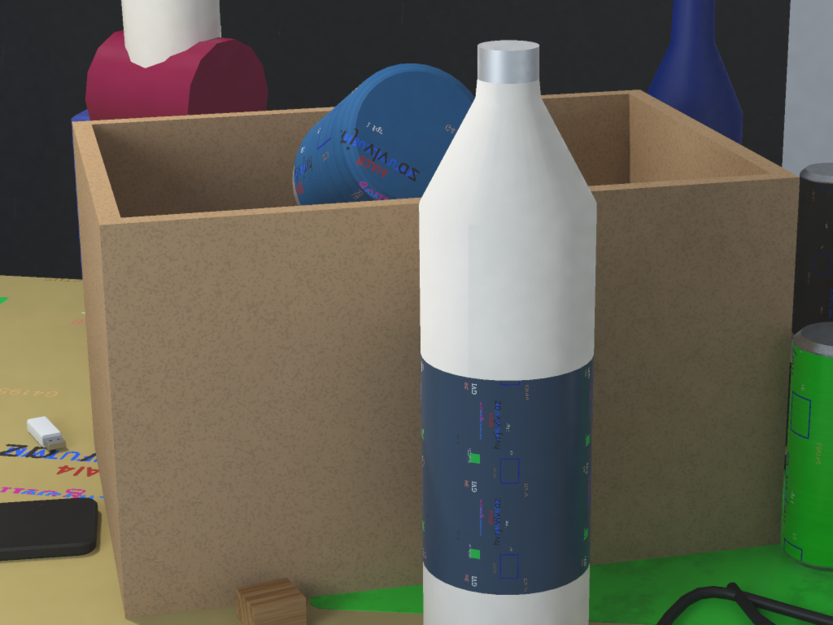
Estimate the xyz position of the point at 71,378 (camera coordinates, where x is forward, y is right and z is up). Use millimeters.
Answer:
(1373, -255, -48)

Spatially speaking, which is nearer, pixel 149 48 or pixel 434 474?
pixel 434 474

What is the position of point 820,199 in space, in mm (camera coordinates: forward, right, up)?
(1387, 302, 84)

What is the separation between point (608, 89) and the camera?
429.9 centimetres

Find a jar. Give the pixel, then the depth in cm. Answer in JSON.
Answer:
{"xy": [381, 137], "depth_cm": 103.5}

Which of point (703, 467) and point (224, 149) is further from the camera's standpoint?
point (224, 149)

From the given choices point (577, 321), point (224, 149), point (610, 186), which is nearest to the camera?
point (577, 321)

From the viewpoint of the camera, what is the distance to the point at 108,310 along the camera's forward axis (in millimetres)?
951

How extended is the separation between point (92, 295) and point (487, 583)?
0.309 metres

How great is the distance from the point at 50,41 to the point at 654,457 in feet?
8.819

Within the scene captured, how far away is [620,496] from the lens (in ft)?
3.449

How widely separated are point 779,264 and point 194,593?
0.370m

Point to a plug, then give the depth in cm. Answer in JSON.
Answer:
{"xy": [45, 433], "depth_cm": 124.1}

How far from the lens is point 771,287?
1.034m

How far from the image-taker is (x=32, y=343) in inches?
57.14

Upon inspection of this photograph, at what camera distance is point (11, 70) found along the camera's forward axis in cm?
350.7

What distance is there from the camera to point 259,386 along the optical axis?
0.982 metres

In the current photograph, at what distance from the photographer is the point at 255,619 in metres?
0.977

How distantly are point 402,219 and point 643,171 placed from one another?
305mm
